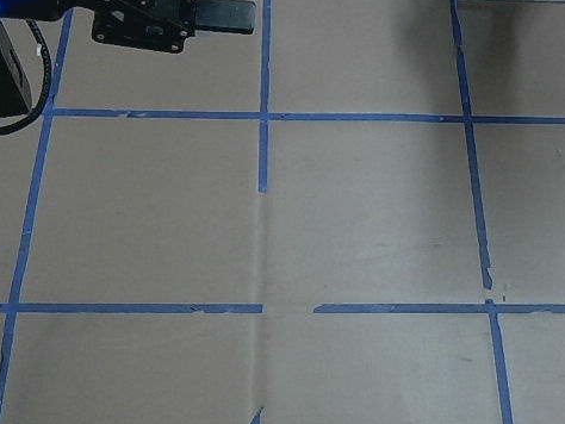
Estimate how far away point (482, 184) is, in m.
0.937
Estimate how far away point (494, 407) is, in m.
0.812
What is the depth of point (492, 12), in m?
1.064
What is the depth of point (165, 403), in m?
0.799
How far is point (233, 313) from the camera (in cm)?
84.5
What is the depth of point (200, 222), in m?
0.899
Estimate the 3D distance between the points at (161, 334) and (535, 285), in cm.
39.2
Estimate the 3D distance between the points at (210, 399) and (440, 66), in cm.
48.7
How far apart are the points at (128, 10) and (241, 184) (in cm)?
43.0
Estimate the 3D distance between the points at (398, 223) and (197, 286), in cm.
22.6
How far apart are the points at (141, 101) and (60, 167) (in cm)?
12.3
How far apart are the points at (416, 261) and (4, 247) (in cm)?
43.5
